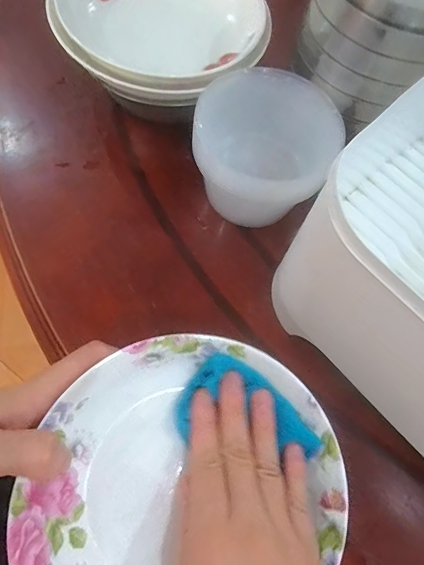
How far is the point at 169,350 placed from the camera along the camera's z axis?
0.753ft

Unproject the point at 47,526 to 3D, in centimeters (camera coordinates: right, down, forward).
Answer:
(-8.9, 13.2, 21.1)

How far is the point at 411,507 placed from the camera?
28.3cm

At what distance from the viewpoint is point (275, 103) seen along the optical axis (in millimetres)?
324

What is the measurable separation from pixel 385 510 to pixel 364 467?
0.098 feet

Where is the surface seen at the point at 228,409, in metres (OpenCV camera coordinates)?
(0.010, 0.075, 0.231)

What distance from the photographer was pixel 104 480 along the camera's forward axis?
231mm

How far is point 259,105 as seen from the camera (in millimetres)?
320

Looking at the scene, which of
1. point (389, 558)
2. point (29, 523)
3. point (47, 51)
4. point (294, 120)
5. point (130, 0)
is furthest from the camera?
point (47, 51)

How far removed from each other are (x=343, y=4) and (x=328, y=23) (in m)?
0.017

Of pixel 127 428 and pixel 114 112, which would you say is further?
pixel 114 112

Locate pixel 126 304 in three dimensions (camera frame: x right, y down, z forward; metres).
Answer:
(-0.070, 0.018, 0.318)

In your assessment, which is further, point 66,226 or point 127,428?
point 66,226

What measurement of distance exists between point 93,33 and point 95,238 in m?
0.191

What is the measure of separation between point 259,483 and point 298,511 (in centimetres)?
2.8

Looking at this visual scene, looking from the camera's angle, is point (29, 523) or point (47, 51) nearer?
point (29, 523)

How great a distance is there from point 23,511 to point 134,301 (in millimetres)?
161

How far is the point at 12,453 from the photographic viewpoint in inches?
7.26

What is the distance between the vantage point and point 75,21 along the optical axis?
0.341 m

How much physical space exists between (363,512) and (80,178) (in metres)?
0.363

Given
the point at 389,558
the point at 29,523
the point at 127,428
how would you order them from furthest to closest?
the point at 389,558 > the point at 127,428 > the point at 29,523

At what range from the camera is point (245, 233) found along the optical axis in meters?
0.362

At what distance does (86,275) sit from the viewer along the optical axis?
0.320 m
